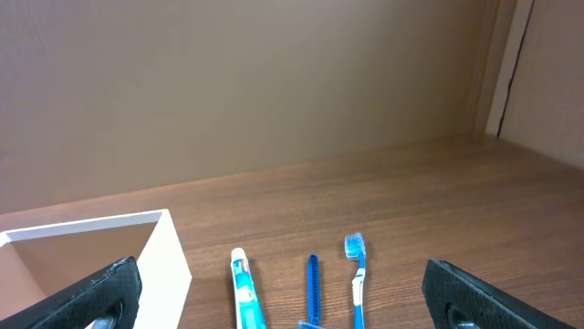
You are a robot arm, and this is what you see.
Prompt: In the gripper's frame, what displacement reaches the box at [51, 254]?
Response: The hand-frame displacement from the fingertips to the box at [51, 254] is 26.8 cm to the left, 15.8 cm down and 18.3 cm forward.

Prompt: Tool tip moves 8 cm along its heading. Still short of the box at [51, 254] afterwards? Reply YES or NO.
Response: YES.

